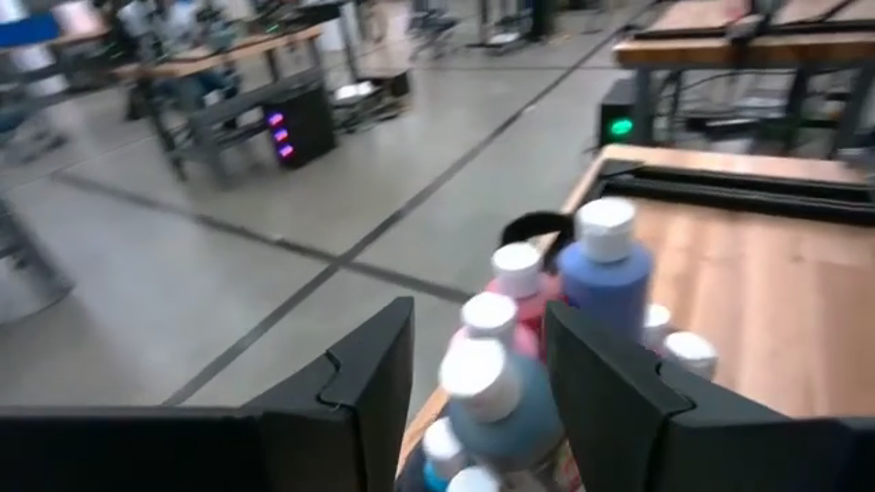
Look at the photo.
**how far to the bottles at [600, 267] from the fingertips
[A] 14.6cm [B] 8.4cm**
A

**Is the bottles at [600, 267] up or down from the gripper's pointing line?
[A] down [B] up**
A

